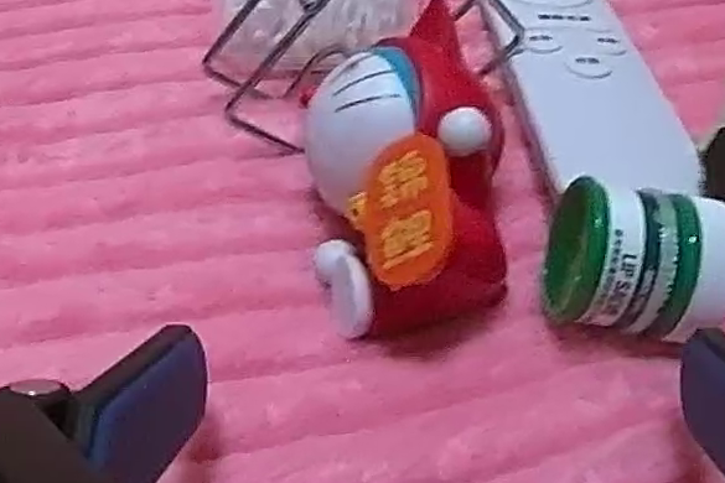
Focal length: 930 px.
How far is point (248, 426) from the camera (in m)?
0.168
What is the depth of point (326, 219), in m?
0.214
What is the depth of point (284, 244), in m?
0.207
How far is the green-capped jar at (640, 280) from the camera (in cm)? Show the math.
Physical size ≈ 2.9 cm
Edges: (632, 335), (654, 190)
Apparent size = sqrt((654 - 632)^2 + (335 - 190)^2) = 147 px
Distance = focal length * physical size / apparent size = 930 * 2.9 / 147 = 18.3 cm
